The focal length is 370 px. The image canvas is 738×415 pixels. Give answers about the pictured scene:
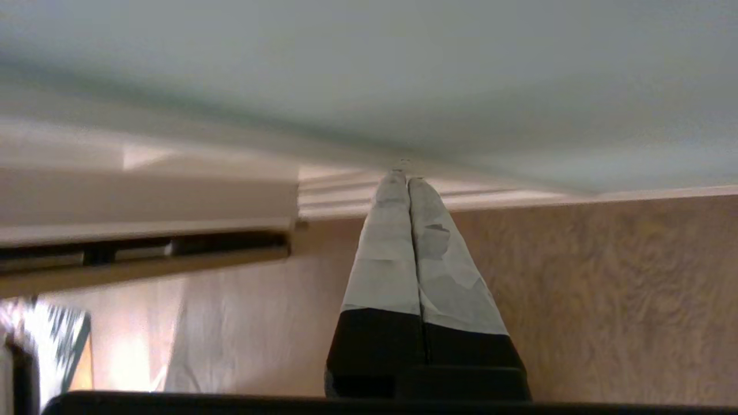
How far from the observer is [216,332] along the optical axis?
148.6cm

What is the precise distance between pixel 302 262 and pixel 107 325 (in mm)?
1769

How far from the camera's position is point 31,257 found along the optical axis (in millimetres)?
740

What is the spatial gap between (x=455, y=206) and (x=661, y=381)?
1.643 feet

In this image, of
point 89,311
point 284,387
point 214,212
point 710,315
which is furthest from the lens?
point 89,311

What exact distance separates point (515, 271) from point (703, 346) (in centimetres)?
33.2

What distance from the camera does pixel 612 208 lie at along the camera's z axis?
0.709 metres

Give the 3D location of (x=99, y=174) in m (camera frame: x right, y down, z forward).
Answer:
(-0.516, -0.062, 0.694)

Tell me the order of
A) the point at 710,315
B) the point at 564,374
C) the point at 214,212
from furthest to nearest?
the point at 214,212 → the point at 564,374 → the point at 710,315

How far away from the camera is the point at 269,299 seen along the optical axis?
4.217 feet

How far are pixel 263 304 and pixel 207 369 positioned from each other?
0.511 meters

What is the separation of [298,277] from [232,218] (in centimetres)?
36.2

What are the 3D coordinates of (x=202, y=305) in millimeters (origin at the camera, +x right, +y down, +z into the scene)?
(-713, 411, 1548)

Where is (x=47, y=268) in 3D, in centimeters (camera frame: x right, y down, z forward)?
(-65.8, 12.4, 74.2)

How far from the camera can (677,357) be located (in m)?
0.660

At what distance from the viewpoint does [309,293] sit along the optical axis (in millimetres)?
1170

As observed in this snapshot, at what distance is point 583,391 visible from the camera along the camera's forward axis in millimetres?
740

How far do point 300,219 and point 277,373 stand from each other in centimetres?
56.6

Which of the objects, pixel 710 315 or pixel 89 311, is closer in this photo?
pixel 710 315

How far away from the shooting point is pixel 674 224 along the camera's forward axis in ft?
2.159

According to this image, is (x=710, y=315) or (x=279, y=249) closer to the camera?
(x=710, y=315)

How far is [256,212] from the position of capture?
3.185 feet

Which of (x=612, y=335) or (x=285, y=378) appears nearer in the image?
(x=612, y=335)
